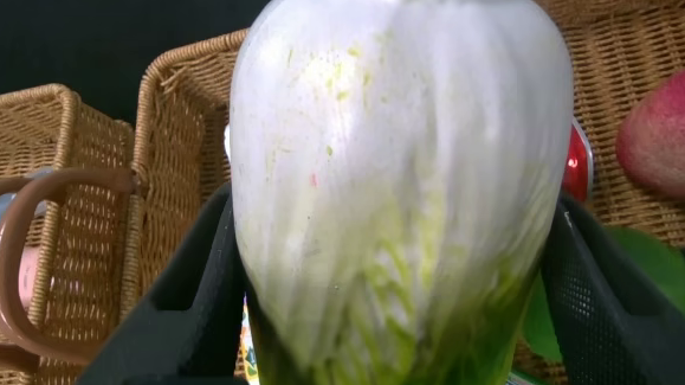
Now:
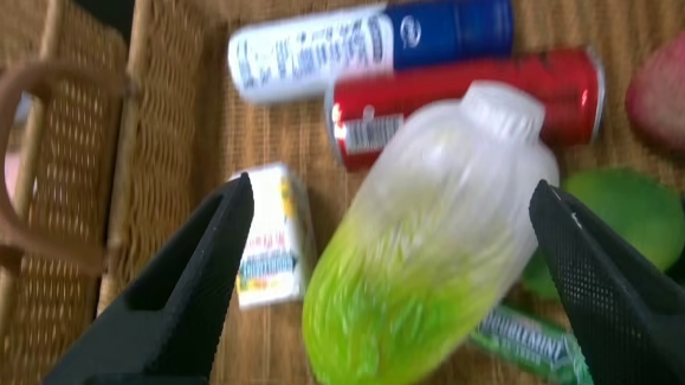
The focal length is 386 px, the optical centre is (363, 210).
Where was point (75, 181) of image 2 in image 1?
[90, 270]
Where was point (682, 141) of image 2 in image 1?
[678, 190]
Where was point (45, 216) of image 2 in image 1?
[62, 309]
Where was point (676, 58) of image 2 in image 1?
[657, 112]
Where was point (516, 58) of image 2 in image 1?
hidden
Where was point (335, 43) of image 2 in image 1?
hidden
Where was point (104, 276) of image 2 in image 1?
hidden
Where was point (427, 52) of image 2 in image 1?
hidden
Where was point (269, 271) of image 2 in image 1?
hidden
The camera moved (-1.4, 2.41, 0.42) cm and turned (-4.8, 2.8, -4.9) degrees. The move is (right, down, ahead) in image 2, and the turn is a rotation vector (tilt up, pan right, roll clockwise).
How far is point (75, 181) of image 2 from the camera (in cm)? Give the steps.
In image 1: (90, 270)
Lens distortion: small
With the camera's turn undone = (90, 270) rotated by (4.8, -2.8, 4.9) degrees = (60, 214)
Parallax in y = 214 - 181 = 33 px
Pixels from centre = 214 - 210 = 4 px
Depth = (focal length · move down - pixels from centre · move ahead) / parallax = (386 · 2.41 - 4 · 0.42) / 33 = (930.26 - 1.68) / 33 = 928.58 / 33 = 28.1 cm
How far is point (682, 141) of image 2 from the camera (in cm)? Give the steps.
In image 1: (678, 190)
Lens distortion: small
With the camera's turn undone = (678, 190) rotated by (4.8, -2.8, 4.9) degrees = (651, 184)
Parallax in y = 184 - 141 = 43 px
Pixels from centre = 184 - 210 = -26 px
Depth = (focal length · move down - pixels from centre · move ahead) / parallax = (386 · 2.41 - (-26) · 0.42) / 43 = (930.26 - (-10.92)) / 43 = 941.18 / 43 = 21.9 cm
